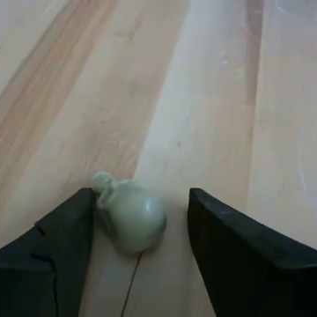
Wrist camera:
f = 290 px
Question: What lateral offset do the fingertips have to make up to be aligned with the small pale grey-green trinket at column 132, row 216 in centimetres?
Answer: 0.6 left

